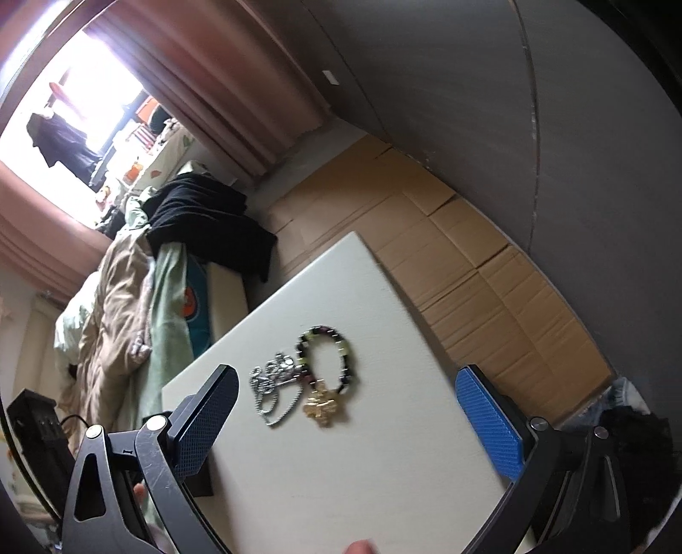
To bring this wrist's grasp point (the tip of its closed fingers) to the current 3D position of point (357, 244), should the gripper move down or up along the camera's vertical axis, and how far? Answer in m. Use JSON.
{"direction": "up", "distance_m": 0.087}

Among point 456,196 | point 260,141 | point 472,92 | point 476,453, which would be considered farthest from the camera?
point 260,141

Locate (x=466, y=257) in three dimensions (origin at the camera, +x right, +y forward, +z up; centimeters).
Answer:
(33.1, 66.3, 9.7)

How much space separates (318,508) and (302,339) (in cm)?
16.9

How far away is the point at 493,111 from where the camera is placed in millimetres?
332

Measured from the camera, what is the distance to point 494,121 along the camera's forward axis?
1.153 feet

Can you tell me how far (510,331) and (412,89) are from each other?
0.651m

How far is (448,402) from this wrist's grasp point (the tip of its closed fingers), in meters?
0.093

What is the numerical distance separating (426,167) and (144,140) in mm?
2270

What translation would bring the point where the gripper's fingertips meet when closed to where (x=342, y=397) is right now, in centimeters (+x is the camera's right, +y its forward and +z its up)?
(-0.3, 8.6, -5.4)

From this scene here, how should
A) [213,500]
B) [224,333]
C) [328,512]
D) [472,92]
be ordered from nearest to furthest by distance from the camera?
[328,512] < [213,500] < [472,92] < [224,333]

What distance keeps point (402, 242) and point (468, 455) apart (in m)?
0.707

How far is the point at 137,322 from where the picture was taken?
1.652 feet

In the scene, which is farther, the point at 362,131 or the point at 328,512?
the point at 362,131

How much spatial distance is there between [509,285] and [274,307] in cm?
56.9

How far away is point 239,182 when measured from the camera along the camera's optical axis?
4.632 feet

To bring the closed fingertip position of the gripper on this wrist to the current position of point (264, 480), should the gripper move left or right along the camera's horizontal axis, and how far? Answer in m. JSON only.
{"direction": "left", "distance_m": 0.085}

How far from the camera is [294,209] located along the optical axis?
116.6 centimetres

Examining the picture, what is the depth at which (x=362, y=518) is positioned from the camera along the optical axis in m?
0.157

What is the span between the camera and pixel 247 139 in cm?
122.5

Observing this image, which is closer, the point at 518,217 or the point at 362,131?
the point at 518,217

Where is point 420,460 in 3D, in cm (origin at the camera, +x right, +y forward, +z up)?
(5.6, 16.0, -12.3)

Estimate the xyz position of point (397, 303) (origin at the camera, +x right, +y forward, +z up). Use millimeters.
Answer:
(44, 223, -9)

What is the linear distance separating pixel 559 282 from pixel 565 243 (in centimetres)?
14.1

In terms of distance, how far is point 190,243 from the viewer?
75.9 centimetres

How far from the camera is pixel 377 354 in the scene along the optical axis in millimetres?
214

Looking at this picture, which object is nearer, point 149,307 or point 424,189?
point 149,307
